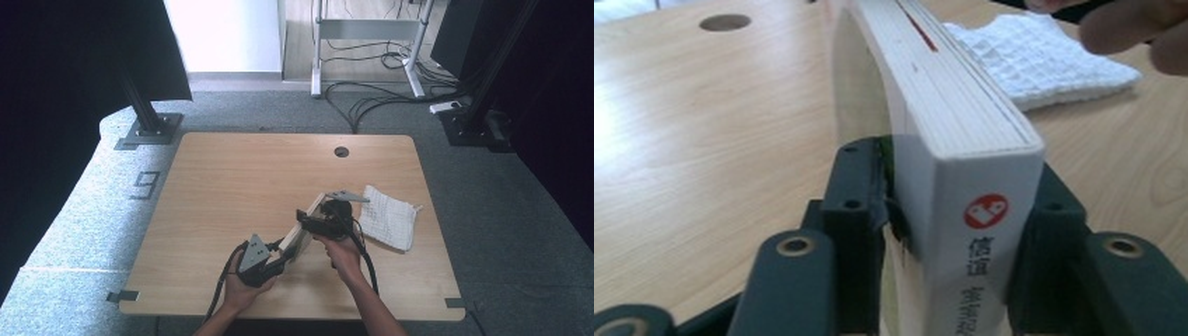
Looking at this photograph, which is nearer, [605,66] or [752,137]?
[752,137]

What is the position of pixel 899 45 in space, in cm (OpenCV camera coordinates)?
(0.2, -2.5, 9.6)

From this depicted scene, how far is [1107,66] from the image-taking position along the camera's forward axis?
343mm

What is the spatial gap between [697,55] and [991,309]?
14.88 inches

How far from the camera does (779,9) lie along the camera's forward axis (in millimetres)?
489

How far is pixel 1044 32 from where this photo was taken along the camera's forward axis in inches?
15.51

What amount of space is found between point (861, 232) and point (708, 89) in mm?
306

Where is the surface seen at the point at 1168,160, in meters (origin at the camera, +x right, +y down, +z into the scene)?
(0.171, -0.005, 0.275)

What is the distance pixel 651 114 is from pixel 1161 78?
15.26 inches

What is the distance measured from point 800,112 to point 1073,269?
0.266m

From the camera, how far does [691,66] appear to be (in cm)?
37.6

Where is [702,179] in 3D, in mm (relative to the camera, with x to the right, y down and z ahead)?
(-106, 7, 259)

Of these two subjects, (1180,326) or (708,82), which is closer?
(1180,326)

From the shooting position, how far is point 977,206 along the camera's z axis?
0.240 ft

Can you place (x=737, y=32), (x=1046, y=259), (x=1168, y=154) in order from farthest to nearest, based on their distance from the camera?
(x=737, y=32) → (x=1168, y=154) → (x=1046, y=259)

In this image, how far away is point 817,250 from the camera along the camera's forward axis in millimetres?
73

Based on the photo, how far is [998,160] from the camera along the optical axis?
6.9cm

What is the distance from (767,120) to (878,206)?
0.796 feet

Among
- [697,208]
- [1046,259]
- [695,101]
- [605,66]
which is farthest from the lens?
[605,66]

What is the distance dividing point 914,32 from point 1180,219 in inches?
8.08

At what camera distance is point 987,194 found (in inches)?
2.83

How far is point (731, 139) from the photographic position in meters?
0.292
